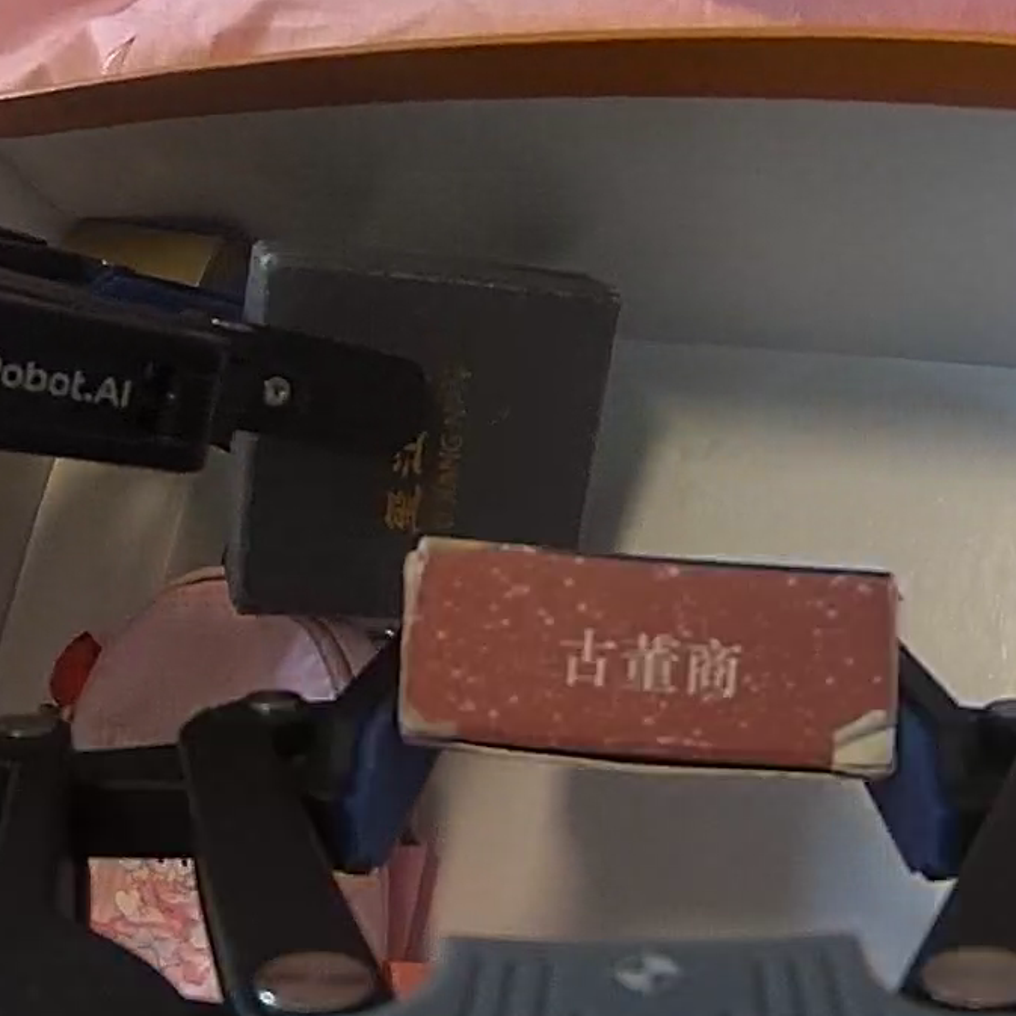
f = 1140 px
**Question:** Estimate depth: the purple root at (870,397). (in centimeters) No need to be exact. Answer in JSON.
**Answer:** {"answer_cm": null}

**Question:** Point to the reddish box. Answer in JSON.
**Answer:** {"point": [645, 657]}

